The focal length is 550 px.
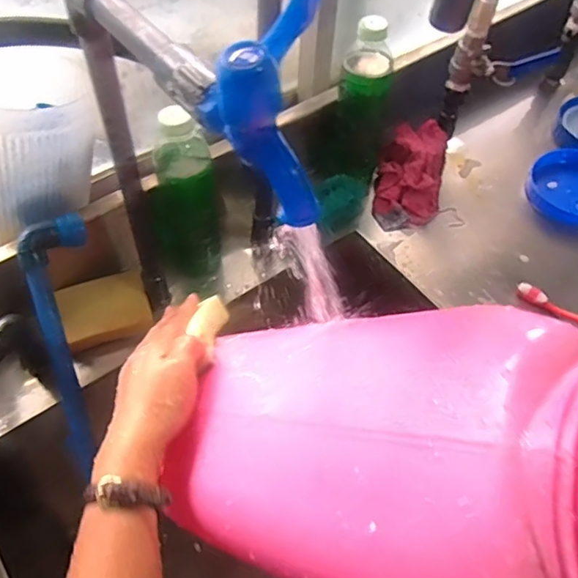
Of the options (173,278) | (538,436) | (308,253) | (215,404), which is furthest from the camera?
(173,278)

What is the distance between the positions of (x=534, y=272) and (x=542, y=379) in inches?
19.44

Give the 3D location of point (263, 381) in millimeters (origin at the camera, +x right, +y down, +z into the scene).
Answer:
(-18, 61, 356)

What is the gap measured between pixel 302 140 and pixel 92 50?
0.38 metres

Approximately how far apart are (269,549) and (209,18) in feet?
2.00

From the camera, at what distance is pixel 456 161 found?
0.80 meters

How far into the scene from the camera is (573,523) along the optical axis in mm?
197

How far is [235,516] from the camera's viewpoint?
0.32 metres

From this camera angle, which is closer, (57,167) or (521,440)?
(521,440)

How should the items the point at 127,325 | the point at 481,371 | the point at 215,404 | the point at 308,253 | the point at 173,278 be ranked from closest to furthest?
the point at 481,371 < the point at 308,253 < the point at 215,404 < the point at 127,325 < the point at 173,278

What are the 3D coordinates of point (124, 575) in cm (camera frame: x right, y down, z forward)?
(-9.7, 16.8, 30.9)

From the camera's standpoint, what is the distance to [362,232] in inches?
28.64

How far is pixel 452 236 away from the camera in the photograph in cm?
72.2

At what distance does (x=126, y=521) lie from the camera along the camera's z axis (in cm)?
32.6

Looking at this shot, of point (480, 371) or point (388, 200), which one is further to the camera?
point (388, 200)

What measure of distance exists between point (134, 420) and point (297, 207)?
0.609 ft

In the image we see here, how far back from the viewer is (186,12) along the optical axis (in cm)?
65.2

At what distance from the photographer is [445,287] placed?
0.67 meters

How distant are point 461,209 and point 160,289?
40.7 centimetres

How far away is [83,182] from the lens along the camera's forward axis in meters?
0.59

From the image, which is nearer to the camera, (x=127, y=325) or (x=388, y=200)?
(x=127, y=325)

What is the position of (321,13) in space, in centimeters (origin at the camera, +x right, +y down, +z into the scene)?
(3.9, -35.2, 73.1)

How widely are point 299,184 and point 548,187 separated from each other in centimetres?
59.6
